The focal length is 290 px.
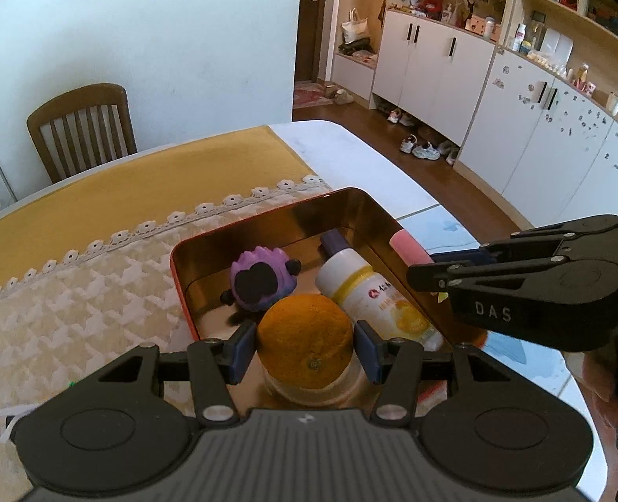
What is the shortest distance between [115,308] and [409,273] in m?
0.255

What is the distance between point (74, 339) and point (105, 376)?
0.215 metres

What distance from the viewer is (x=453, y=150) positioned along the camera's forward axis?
6.076ft

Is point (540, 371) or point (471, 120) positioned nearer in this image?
point (540, 371)

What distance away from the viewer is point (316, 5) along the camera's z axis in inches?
82.37

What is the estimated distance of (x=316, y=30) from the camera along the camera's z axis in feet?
7.589

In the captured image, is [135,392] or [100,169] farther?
[100,169]

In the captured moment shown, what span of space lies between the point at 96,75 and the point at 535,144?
6.874 ft

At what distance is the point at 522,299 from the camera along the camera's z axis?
3.30 inches

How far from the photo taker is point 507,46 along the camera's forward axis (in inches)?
44.36

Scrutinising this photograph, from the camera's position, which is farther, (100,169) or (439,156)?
(439,156)

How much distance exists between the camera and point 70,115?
68.3 cm

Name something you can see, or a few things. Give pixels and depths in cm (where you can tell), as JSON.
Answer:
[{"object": "cream patterned cloth", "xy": [91, 293], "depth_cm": 23.7}, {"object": "red tin box", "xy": [180, 277]}, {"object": "purple spiky toy", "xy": [261, 279], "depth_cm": 20.7}, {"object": "white bottle", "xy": [367, 287], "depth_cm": 21.2}]

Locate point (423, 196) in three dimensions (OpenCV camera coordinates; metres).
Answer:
(0.160, -0.076, 0.386)

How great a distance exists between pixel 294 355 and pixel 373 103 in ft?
8.805

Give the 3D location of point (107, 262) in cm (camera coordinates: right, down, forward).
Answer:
(-21.6, 1.1, 26.3)

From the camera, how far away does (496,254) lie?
161 mm

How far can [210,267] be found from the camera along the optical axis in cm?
24.5
